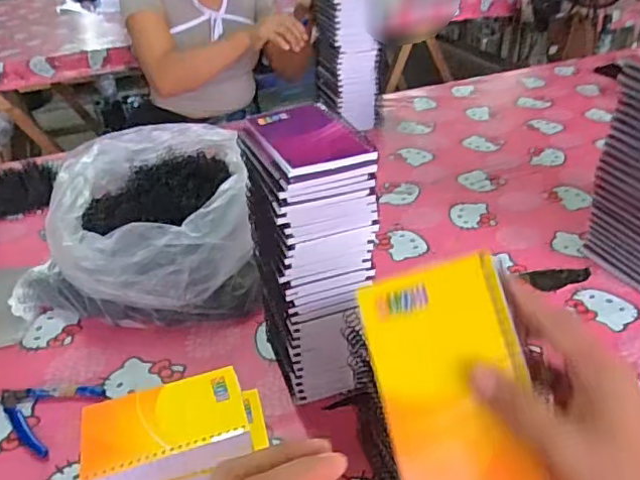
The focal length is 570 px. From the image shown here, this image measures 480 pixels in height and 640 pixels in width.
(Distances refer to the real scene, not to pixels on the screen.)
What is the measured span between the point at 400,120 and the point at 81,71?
1358 mm

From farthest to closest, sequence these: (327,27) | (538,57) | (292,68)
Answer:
(538,57), (292,68), (327,27)

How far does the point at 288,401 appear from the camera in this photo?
0.635m

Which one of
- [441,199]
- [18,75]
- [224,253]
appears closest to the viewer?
[224,253]

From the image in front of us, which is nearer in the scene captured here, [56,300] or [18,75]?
[56,300]

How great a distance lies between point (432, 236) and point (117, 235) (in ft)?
1.529

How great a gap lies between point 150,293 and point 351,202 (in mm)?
333

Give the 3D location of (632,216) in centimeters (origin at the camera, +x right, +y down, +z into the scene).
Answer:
(40.7, -3.1, 73.0)

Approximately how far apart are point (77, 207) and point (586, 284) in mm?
700

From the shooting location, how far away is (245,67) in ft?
4.858

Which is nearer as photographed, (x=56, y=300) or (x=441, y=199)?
(x=56, y=300)

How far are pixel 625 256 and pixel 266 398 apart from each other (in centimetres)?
51.5

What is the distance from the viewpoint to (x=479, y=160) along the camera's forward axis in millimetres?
1110

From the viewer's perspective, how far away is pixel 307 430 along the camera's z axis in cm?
60.8

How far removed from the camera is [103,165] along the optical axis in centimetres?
89.8

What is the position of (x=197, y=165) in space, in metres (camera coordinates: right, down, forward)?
(-0.184, -0.111, 0.872)

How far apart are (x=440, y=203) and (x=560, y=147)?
0.343m

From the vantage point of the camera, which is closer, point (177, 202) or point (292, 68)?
point (177, 202)

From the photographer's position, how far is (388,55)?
2.836 m

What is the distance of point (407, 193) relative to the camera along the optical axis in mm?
1014

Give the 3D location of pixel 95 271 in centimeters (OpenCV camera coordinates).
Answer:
(-27.3, 3.9, 71.1)

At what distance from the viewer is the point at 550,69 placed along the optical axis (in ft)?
5.254

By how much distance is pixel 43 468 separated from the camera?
1.916 ft
